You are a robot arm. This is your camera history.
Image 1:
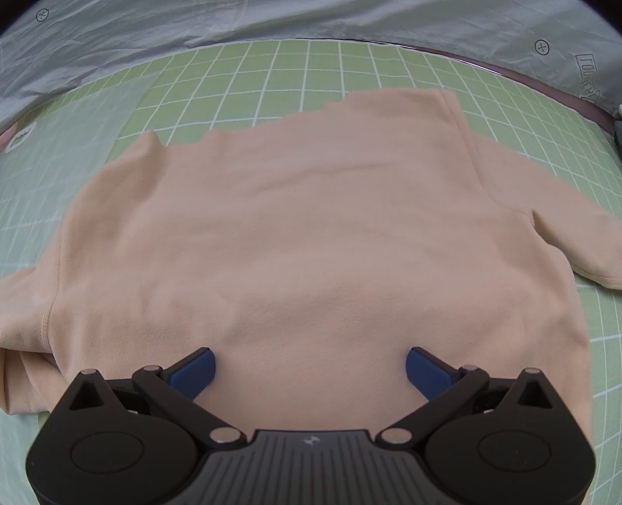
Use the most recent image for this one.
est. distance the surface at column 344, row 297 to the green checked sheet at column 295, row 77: 23.3 cm
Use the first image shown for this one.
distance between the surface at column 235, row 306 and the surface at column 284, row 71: 25.4 cm
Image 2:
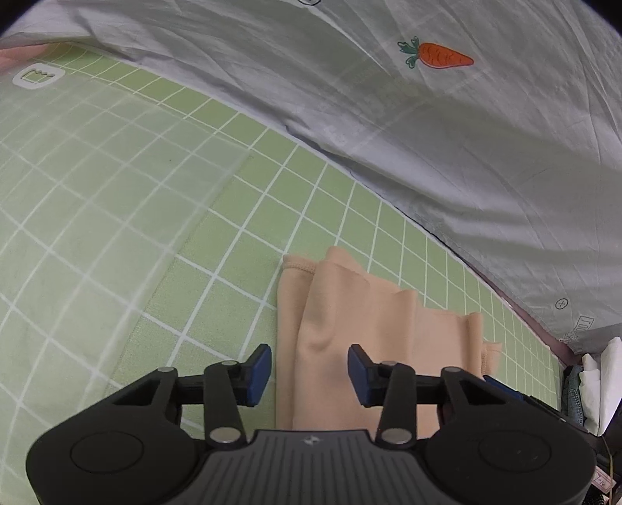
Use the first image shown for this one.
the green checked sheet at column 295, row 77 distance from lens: 23.9 cm
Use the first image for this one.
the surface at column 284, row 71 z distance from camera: 24.5 cm
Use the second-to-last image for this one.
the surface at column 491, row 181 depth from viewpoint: 19.3 cm
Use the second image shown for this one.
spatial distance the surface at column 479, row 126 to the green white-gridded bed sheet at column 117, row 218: 34.7 cm
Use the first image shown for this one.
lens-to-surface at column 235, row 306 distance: 14.7 cm
